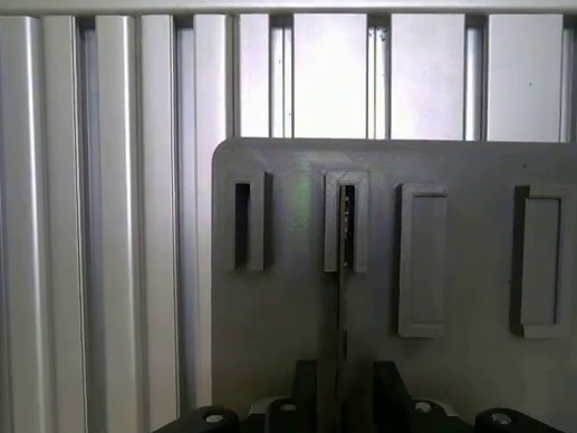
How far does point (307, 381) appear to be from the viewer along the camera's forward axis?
124 mm

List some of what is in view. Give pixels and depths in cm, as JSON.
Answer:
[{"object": "grey fixture plate", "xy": [459, 368], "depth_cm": 16.9}]

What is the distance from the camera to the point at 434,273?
16.3 centimetres

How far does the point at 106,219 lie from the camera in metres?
0.185

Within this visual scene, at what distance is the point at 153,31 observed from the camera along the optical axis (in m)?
0.185

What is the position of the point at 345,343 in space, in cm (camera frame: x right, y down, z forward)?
(2.3, 5.0, 17.2)

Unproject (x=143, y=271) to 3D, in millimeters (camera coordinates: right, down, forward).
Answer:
(-60, 23, 185)

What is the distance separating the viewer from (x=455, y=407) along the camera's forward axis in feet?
0.556

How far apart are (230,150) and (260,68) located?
3.6 centimetres

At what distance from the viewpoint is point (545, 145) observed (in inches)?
6.64

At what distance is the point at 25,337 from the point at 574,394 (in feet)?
0.749

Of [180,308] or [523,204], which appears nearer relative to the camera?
[523,204]

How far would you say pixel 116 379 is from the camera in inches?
7.25

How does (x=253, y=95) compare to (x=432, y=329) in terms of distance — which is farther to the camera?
(x=253, y=95)

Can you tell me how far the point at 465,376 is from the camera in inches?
6.66

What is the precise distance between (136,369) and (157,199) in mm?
72

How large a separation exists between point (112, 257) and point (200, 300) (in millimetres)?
41
